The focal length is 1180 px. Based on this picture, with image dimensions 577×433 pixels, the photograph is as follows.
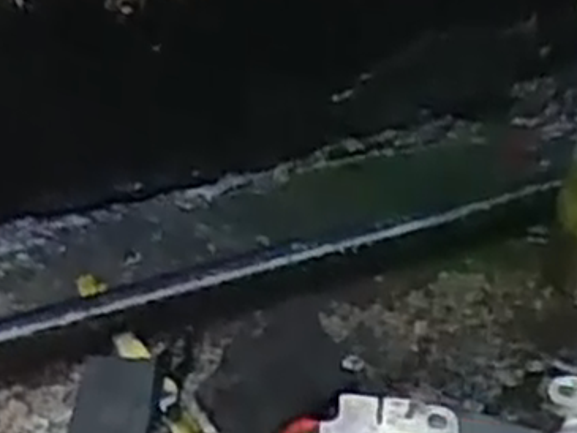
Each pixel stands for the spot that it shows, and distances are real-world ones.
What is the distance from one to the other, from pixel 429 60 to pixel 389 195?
0.327 feet

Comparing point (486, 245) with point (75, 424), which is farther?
point (486, 245)

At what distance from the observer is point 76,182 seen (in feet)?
2.514

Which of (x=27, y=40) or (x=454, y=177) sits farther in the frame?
(x=454, y=177)

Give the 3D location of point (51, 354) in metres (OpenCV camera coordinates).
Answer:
(-0.139, 0.081, 0.692)

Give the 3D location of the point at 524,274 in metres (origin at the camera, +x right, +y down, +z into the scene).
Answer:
(0.150, 0.037, 0.749)

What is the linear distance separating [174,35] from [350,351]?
0.221 m

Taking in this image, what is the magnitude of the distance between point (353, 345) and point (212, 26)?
0.704 ft

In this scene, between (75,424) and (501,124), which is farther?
(501,124)

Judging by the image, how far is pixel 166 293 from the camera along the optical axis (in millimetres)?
691

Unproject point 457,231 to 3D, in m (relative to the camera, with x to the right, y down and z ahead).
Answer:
(0.107, 0.009, 0.744)

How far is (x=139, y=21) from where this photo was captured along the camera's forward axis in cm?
70.8

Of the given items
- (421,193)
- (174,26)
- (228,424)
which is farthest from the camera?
(421,193)

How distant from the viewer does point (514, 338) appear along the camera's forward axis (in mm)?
715

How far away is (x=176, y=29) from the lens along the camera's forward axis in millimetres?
721

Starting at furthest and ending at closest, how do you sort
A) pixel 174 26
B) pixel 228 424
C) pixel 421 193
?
pixel 421 193 > pixel 174 26 > pixel 228 424

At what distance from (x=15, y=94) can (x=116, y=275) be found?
0.139m

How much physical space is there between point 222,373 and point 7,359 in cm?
13.0

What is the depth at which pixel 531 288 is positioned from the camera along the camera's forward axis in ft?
2.427

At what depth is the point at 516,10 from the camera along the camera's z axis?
0.812m

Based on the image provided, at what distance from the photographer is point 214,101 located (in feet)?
2.511

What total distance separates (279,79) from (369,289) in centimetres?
15.3

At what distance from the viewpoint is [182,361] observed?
69.4cm
